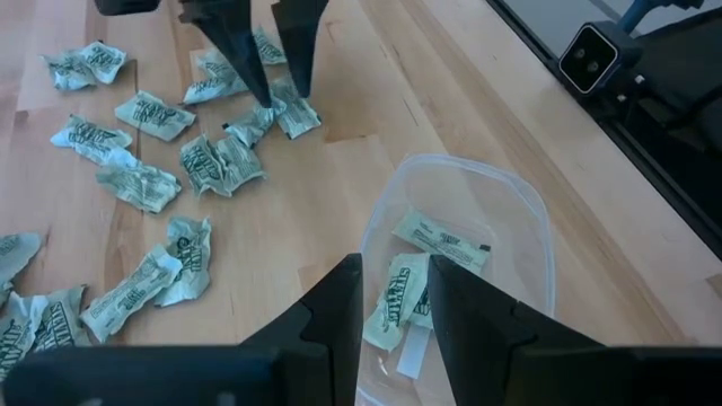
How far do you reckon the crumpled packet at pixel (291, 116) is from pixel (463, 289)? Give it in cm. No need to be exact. 24 cm
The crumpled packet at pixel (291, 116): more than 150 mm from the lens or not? yes
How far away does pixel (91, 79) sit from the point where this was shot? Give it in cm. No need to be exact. 30 cm
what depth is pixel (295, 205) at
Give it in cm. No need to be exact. 25 cm
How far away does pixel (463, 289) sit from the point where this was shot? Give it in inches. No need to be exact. 3 in
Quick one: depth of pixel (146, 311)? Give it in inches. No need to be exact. 8 in
